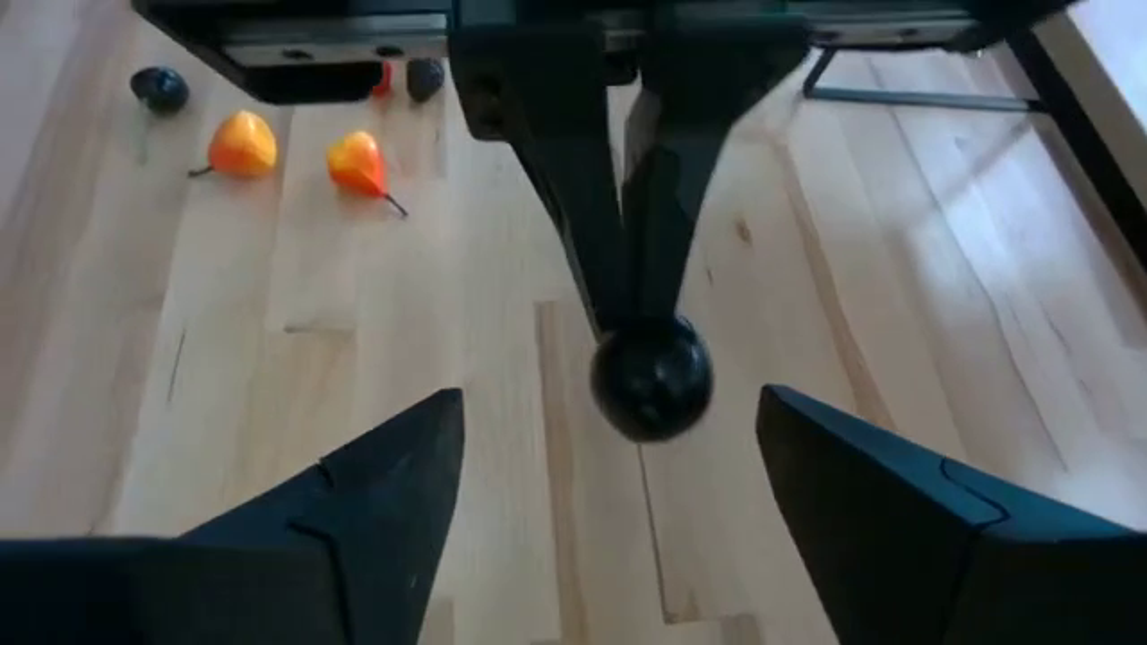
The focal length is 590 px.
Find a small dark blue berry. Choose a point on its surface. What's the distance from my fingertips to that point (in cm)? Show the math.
Where the fingertips would meet: pixel (625, 418), depth ≈ 10.9 cm
Small dark blue berry: pixel (162, 90), depth ≈ 31.0 cm
Forward = object depth - fingertip depth = 31.0 - 10.9 = 20.1 cm
Right of the fingertips ≈ -22.8 cm
Down from the fingertips ≈ -14.1 cm
Distance = √(forward² + right² + down²) = √(20.1² + (-22.8)² + (-14.1)²) = 33.5 cm
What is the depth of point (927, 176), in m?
0.388
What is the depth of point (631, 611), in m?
0.246
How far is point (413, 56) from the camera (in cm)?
13.2
